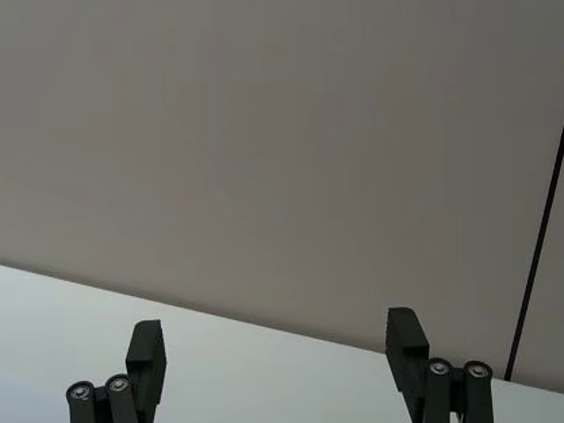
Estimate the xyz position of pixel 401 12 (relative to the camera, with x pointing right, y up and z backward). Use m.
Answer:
(0.086, 0.144, -0.382)

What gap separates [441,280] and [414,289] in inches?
0.97

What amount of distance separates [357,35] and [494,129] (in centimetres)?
12.7

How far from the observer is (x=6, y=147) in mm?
533

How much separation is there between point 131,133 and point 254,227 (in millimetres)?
146

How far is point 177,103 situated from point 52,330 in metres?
0.225

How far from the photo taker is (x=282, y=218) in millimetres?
485

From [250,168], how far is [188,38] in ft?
0.407

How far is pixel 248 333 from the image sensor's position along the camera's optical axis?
474 mm

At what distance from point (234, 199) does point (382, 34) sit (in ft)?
0.643

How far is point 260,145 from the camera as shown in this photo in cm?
46.8

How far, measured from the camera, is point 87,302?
48.8cm

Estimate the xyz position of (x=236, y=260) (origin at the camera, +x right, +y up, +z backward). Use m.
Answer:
(-0.044, -0.046, -0.511)

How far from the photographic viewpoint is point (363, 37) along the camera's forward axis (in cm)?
39.9

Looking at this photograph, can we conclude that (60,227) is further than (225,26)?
Yes

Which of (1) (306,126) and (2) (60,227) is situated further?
(2) (60,227)

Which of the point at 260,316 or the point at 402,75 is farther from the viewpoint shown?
the point at 260,316

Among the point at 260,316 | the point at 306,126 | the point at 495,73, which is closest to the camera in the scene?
the point at 495,73

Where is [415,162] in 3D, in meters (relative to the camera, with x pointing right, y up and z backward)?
(0.109, 0.040, -0.436)

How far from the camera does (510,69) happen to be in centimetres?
38.5

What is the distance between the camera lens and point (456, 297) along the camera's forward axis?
45.9cm

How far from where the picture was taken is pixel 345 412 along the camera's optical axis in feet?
1.339

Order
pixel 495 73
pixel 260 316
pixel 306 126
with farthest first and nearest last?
1. pixel 260 316
2. pixel 306 126
3. pixel 495 73
